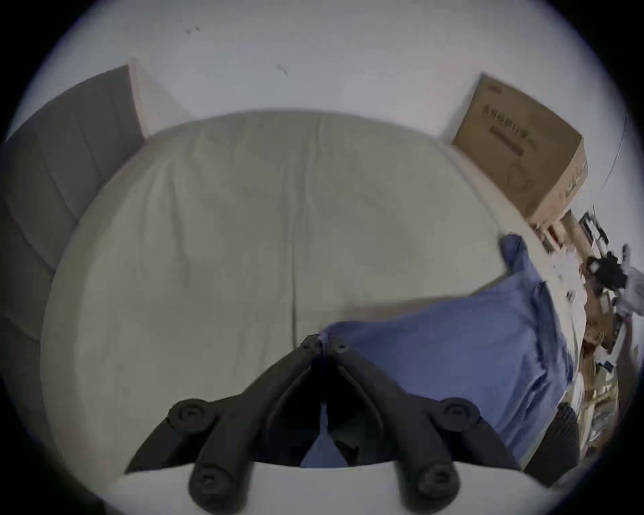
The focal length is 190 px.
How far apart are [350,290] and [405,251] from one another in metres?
0.102

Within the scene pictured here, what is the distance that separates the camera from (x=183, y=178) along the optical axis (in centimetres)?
27.8

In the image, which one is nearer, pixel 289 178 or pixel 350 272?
pixel 350 272

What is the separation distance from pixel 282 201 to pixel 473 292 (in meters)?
0.313

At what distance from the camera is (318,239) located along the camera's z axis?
0.233m

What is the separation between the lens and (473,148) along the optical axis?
667 millimetres

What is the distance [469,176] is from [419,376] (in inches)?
27.35

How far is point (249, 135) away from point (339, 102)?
1.473 feet

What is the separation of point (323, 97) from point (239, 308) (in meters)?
0.793

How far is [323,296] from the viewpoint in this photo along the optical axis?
192 mm

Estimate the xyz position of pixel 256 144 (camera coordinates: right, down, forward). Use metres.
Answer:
(-0.149, -0.259, 0.368)

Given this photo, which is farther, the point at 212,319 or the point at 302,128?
the point at 302,128

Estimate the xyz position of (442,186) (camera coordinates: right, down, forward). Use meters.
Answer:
(0.294, -0.174, 0.384)

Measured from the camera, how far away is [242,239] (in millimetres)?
218

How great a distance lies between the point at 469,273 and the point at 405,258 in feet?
0.400

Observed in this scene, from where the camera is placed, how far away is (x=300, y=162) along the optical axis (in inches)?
13.17

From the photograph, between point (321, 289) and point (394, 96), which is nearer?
point (321, 289)

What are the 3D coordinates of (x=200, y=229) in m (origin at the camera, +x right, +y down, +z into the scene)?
(-0.161, -0.038, 0.218)

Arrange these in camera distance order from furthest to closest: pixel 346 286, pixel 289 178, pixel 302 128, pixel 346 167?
pixel 302 128
pixel 346 167
pixel 289 178
pixel 346 286

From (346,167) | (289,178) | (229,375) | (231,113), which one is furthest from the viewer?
(231,113)

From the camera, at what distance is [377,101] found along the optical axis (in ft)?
1.976

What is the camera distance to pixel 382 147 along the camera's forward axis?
0.453m

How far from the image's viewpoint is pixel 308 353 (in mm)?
88
